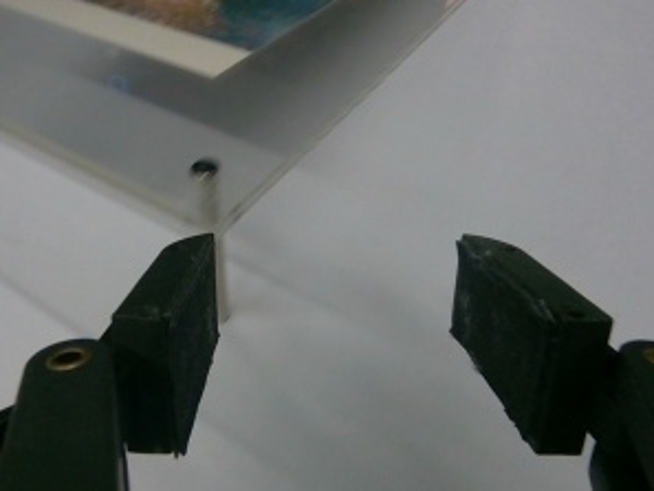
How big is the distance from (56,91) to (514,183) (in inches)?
9.75

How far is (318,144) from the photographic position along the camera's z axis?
22.8 cm

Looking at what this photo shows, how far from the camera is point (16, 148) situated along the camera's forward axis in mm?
236

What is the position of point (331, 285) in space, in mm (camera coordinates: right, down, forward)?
(1, 15, 183)

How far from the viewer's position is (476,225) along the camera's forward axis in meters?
0.20

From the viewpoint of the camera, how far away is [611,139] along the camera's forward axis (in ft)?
0.73

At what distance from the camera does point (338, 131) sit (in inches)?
9.17

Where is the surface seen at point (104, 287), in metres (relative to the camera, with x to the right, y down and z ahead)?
(-0.089, 0.017, 0.186)

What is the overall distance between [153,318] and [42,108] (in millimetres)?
244

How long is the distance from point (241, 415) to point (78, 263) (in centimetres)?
9.7

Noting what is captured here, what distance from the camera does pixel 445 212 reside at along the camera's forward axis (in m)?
0.20

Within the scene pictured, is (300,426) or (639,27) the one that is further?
(639,27)

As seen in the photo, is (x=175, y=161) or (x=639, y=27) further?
(x=639, y=27)

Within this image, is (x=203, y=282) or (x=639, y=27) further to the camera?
(x=639, y=27)

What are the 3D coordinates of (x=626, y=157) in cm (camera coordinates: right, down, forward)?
(13.0, -3.9, 21.6)

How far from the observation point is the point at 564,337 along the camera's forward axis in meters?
0.07

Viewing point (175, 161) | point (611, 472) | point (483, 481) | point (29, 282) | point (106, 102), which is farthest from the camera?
point (106, 102)

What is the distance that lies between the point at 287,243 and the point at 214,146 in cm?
7.0

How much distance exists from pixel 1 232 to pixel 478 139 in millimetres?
221

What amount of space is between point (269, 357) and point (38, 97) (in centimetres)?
21.0

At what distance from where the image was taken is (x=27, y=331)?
0.17 m

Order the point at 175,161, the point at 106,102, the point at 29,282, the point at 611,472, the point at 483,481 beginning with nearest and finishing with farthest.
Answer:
the point at 611,472 → the point at 483,481 → the point at 29,282 → the point at 175,161 → the point at 106,102

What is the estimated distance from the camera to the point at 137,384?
68mm
